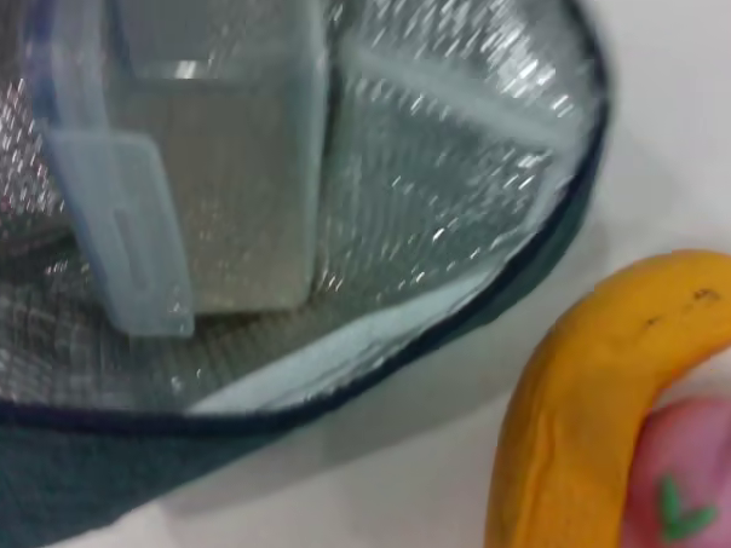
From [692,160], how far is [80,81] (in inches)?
8.82

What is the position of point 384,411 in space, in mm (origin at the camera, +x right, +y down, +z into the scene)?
(6, 47, 248)

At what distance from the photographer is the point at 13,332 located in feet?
0.77

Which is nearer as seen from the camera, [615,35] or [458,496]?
[458,496]

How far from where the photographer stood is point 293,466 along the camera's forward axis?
9.54 inches

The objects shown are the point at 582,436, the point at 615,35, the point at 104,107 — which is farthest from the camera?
the point at 615,35

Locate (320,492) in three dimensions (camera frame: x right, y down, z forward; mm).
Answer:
(-15, 71, 238)

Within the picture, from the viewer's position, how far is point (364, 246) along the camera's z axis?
0.803 ft

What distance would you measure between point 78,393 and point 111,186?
80mm

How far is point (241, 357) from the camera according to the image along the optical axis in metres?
0.24

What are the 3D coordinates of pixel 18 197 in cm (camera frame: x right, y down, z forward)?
(-13.7, -3.0, 29.3)

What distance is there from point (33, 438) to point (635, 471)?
0.504 ft

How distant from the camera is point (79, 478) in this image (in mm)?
126

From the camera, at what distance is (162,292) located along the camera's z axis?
221mm

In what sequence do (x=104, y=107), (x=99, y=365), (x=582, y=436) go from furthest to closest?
1. (x=99, y=365)
2. (x=582, y=436)
3. (x=104, y=107)

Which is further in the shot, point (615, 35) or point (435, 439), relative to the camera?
point (615, 35)

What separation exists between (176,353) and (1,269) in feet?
0.27

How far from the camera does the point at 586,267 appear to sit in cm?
26.8

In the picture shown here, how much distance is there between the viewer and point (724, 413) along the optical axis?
0.20m

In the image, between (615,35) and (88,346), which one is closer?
(88,346)

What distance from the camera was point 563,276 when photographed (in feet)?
0.88

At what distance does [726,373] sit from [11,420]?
0.22m

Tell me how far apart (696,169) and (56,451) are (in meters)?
0.25
